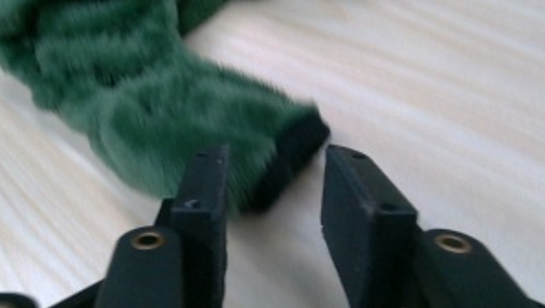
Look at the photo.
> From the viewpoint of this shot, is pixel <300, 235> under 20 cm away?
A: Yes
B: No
A
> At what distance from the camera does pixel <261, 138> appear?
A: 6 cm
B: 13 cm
B
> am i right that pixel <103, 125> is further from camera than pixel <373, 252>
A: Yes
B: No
A
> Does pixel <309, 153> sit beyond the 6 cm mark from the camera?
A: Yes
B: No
A
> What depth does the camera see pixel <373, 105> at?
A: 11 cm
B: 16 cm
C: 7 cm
B
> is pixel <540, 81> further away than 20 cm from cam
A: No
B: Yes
A
